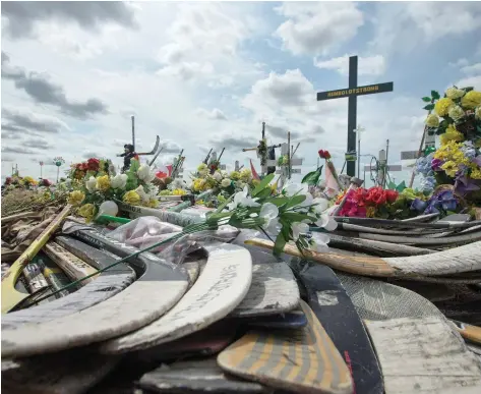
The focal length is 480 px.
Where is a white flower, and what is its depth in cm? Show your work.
Pixel: (242, 200)
Edges: (227, 205), (257, 199)
Span in the image = sqrt((257 - 227)^2 + (205 - 199)^2) = 31 px
Actual span: about 8.2 cm
Depth = focal length * actual span / span in the image = 480 * 8.2 / 31 = 127.0 cm
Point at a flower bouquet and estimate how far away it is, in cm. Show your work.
Pixel: (114, 190)
Edges: (68, 201), (154, 184)
Span in the image = sqrt((154 - 68)^2 + (201 - 184)^2) = 88 px
Actual span: about 37.9 cm
Depth = focal length * actual span / span in the image = 480 * 37.9 / 88 = 206.7 cm
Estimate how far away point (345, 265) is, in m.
1.322
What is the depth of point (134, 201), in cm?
206.1
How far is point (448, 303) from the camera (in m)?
1.394
